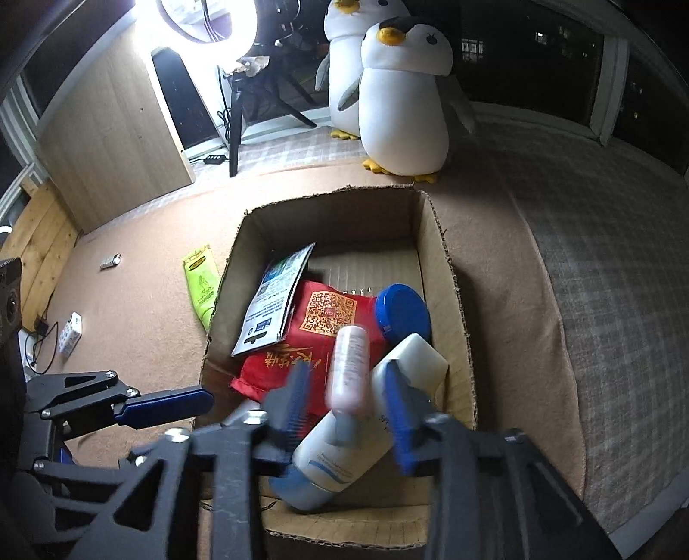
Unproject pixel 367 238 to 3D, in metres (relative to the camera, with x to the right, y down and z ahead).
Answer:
(0.021, -0.060, 0.264)

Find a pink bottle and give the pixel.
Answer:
(351, 370)

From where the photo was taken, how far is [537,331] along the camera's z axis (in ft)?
0.635

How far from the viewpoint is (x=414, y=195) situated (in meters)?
0.215

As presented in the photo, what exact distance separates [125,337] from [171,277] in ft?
0.375

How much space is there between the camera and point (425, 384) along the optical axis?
153mm

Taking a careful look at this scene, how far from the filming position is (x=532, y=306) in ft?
0.673

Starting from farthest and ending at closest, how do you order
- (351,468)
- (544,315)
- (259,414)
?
(544,315), (351,468), (259,414)

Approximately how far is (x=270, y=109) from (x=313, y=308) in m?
0.506

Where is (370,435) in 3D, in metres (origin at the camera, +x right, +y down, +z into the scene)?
(0.014, 0.082, 0.144)

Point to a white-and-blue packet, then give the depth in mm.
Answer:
[275, 302], 200 mm

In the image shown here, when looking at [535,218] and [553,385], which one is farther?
[535,218]

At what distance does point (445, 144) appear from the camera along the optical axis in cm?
25.3

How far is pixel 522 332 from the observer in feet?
0.644

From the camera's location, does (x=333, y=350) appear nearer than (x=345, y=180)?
Yes

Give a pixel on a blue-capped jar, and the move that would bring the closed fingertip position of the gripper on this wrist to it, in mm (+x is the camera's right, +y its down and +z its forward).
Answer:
[402, 312], offset (40, -27, 62)

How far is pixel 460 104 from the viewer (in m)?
0.214

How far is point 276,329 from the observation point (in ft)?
0.578

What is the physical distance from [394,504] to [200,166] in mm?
661

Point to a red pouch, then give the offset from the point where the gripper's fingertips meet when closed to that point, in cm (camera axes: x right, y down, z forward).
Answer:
(301, 349), offset (-3.0, -0.3, 4.3)

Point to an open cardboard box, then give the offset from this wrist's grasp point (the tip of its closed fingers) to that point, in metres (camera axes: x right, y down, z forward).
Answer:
(435, 241), offset (0.068, -0.081, 0.065)

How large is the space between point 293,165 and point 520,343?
39.5cm

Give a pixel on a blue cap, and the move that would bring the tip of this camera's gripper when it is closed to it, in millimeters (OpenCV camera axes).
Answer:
(300, 490), offset (-31, 88, 9)
